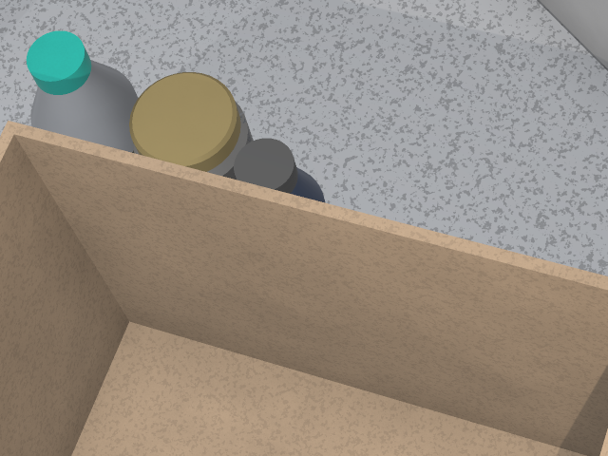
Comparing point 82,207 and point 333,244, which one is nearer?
point 333,244

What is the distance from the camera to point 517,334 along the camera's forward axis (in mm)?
701

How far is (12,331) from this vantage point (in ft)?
2.46

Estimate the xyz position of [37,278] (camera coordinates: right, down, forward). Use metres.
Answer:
(-0.131, 0.025, 0.760)

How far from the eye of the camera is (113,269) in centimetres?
81.8

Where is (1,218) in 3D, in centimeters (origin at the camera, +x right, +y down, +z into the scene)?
(-13.9, -0.5, 70.8)

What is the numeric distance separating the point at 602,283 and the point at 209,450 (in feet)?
0.98

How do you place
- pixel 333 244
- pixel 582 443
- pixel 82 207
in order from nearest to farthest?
pixel 333 244 → pixel 82 207 → pixel 582 443

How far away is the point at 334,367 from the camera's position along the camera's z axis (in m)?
0.83

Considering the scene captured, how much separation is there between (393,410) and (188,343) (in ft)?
0.41

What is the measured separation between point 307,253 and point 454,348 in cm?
9.5

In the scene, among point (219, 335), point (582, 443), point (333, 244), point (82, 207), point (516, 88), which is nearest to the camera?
point (333, 244)

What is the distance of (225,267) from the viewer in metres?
0.76

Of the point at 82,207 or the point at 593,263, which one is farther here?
the point at 593,263

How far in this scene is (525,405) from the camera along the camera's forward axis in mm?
781

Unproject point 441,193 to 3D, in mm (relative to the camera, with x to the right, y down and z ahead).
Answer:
(80, -20, 903)

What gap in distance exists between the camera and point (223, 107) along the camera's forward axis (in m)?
0.78

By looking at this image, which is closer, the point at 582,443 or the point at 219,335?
the point at 582,443

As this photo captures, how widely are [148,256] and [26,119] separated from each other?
22.5 cm

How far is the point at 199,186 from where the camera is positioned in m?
0.68

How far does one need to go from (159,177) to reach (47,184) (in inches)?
3.24

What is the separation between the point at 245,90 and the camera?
0.95m

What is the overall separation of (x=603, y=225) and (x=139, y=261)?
0.885 feet
